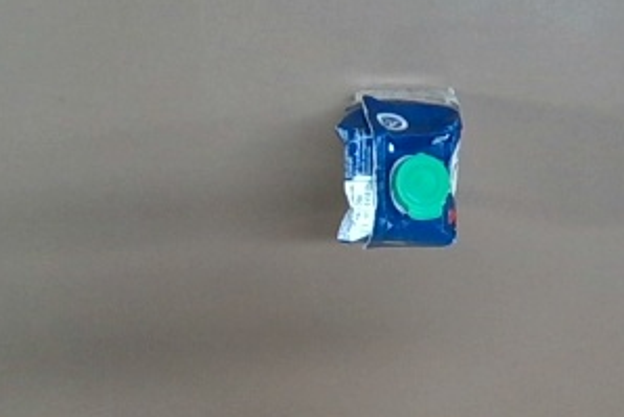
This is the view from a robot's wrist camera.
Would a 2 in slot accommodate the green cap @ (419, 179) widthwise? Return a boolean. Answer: True
